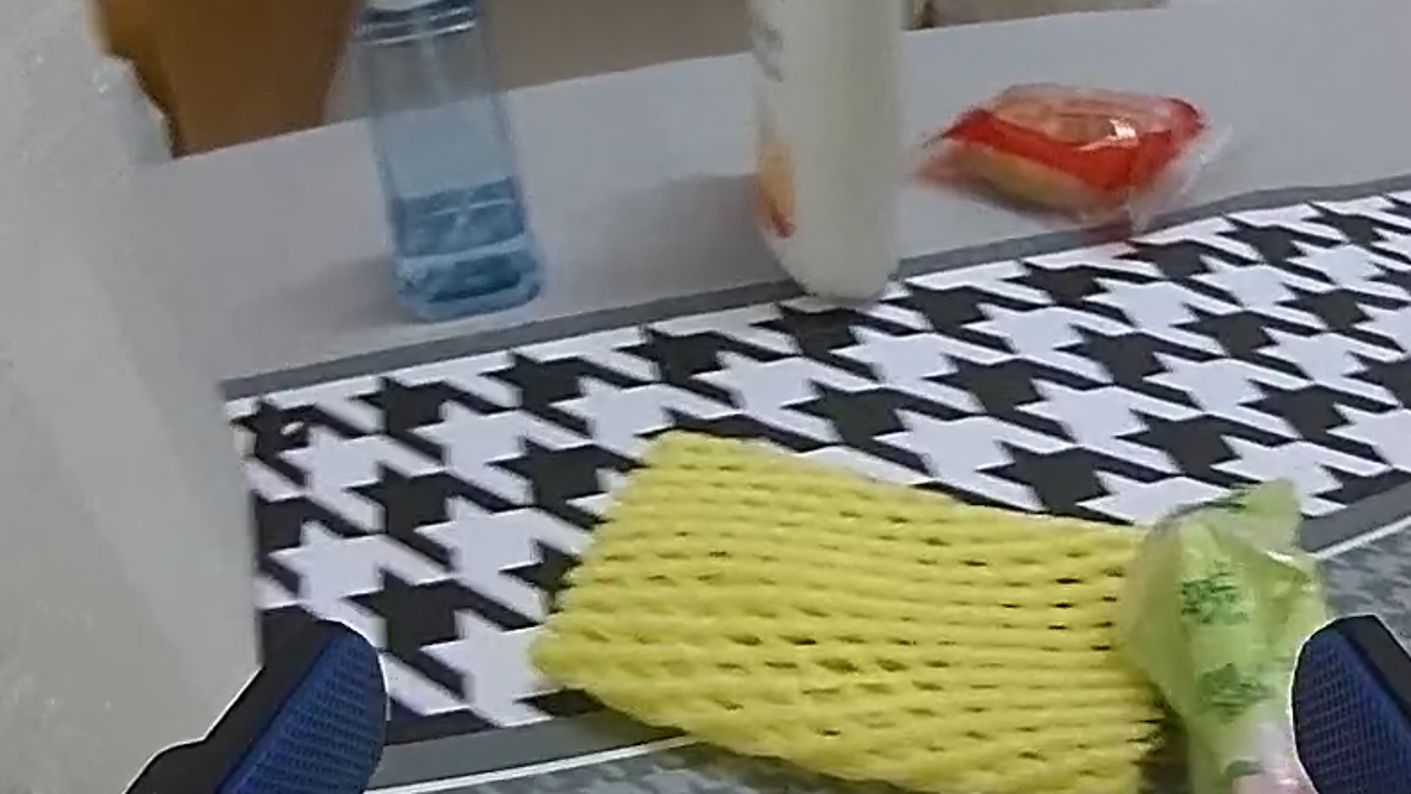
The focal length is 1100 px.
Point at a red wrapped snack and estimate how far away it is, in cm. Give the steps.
Position in the image: (1080, 153)
Opposite edges: (930, 145), (1187, 166)
Size in the image = sqrt((1187 - 930)**2 + (166 - 145)**2) = 258 px
Actual size ~ 8.1 cm
Depth = focal length * actual size / size in the image = 1100 * 8.1 / 258 = 34.5 cm
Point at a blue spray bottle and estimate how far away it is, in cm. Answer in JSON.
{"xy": [444, 117], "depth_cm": 26.4}
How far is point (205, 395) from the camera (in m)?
0.21
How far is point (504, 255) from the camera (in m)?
0.29
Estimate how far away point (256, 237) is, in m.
0.33
